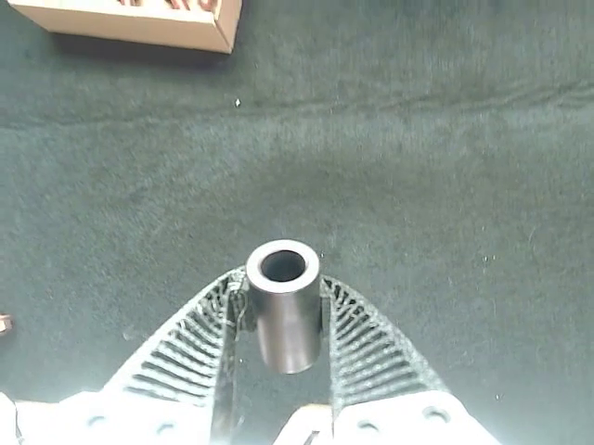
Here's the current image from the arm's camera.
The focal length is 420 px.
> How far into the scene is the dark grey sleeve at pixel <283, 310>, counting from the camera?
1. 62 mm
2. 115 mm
2
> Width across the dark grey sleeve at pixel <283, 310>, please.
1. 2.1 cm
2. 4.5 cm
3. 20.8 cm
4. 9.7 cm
1
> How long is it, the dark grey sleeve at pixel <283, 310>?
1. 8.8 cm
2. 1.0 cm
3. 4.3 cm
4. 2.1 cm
3
